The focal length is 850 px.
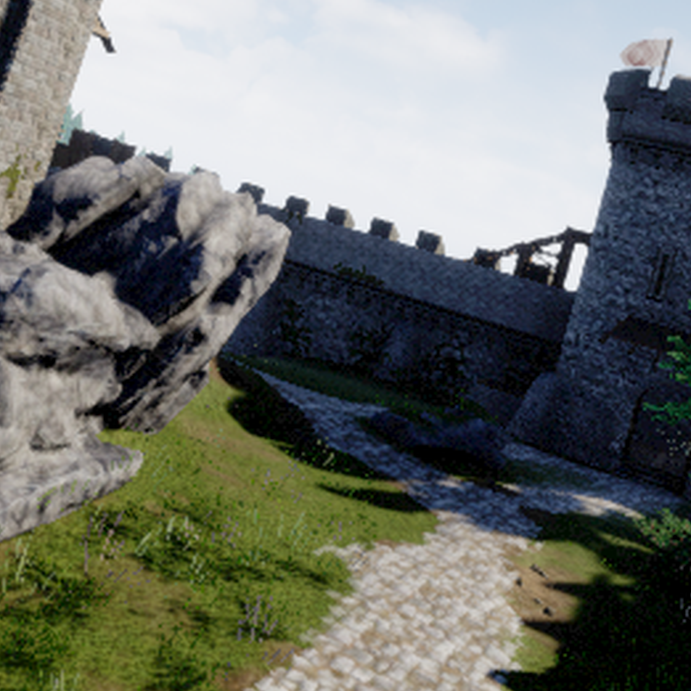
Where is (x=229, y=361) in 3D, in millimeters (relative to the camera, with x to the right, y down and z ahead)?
(-3349, 205, 25888)

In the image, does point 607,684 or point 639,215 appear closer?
point 607,684

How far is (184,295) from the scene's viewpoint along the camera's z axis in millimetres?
16291

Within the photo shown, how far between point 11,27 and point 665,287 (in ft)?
96.1

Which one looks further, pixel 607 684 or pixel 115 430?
pixel 115 430

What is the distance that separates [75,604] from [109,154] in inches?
1377

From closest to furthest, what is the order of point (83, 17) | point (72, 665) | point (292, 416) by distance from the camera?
point (72, 665)
point (83, 17)
point (292, 416)

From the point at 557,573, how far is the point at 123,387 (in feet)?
36.2

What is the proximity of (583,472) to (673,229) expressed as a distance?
1116cm

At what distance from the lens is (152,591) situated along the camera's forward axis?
13222mm

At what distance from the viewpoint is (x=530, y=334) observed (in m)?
41.2

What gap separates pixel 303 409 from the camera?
27.2 m

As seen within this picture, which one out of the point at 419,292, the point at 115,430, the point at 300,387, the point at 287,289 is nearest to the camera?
the point at 115,430

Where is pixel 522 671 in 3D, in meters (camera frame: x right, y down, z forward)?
(2.99, 5.14, 15.07)

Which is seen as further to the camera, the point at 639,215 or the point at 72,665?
the point at 639,215

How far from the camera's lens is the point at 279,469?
21.4 meters

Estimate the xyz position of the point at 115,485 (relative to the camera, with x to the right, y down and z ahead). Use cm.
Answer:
(-376, 213, 1515)

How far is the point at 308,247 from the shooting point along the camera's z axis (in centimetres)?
4606

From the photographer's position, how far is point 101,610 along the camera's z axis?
12.3m

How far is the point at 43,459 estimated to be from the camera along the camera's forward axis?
13.8 meters

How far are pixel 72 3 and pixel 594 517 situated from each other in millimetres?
20219

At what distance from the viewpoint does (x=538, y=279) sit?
45.2 m

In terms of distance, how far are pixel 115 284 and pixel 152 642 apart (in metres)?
6.53
